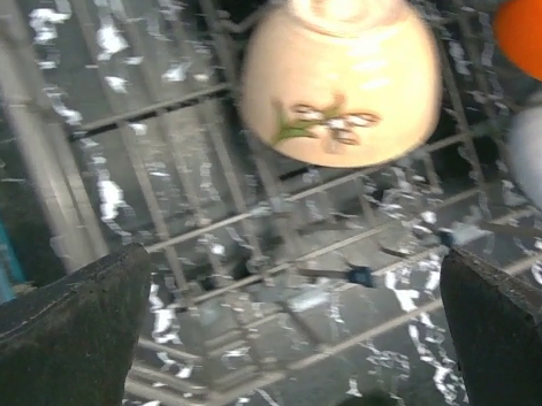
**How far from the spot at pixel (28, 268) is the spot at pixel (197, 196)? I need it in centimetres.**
12.3 centimetres.

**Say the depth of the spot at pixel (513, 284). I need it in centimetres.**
10.5 centimetres.

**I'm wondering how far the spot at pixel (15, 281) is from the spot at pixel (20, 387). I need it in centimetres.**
27.9 centimetres.

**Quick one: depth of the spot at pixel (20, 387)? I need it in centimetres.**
8.4 centimetres.

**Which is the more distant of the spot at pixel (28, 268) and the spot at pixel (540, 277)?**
The spot at pixel (540, 277).

